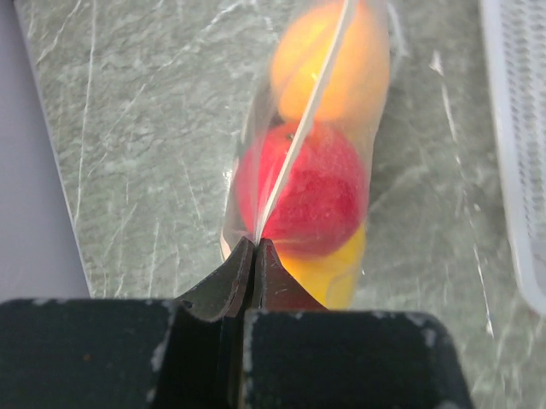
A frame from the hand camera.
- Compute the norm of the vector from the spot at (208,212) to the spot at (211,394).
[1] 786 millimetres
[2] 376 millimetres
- [2] 376 millimetres
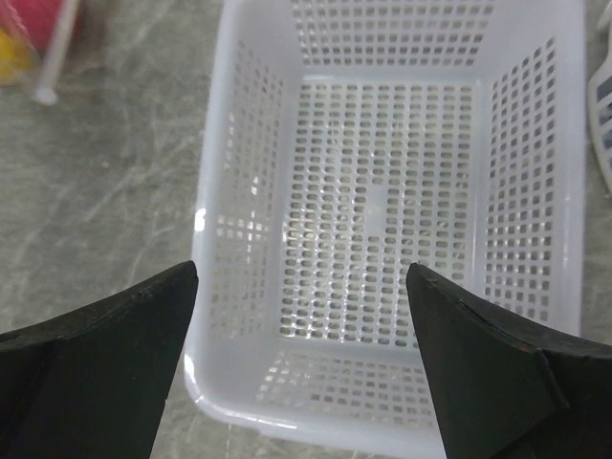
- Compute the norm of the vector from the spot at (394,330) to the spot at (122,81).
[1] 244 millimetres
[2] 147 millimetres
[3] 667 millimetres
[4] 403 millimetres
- [4] 403 millimetres
